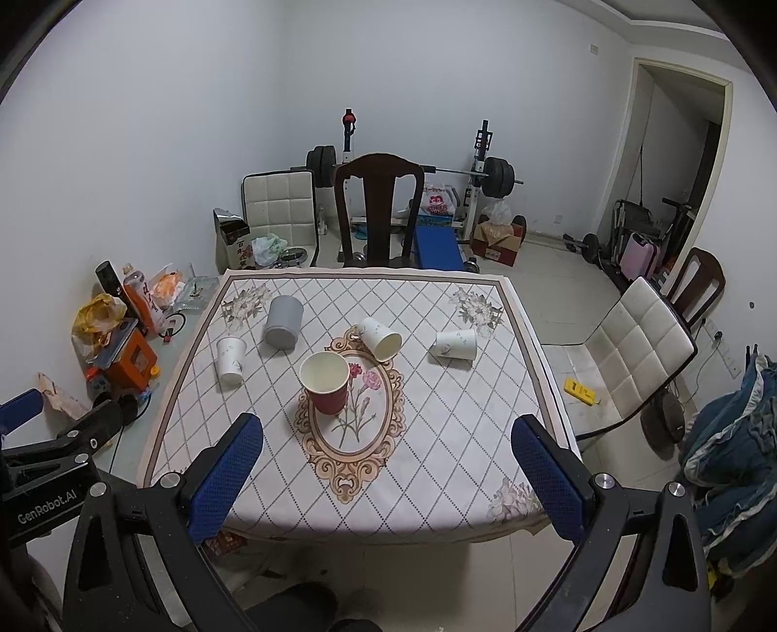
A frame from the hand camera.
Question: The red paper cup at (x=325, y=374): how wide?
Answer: Roughly 79 mm

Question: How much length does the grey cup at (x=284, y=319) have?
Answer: Roughly 126 mm

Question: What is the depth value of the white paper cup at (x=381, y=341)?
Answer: Roughly 624 mm

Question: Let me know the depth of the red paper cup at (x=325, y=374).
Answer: Roughly 509 mm

